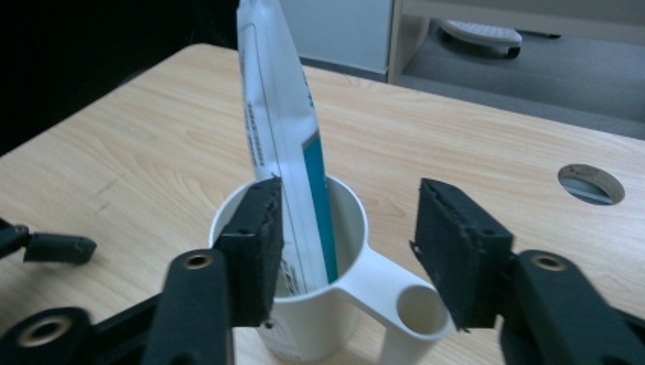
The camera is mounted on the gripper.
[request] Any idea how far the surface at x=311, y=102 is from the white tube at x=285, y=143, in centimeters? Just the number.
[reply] 2.3
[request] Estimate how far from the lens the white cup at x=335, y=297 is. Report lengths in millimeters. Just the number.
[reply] 140
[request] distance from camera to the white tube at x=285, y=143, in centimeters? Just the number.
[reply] 15.6
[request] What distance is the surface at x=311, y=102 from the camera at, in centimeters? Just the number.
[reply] 15.4
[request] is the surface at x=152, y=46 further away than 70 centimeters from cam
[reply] Yes
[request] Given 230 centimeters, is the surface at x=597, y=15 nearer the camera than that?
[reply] Yes
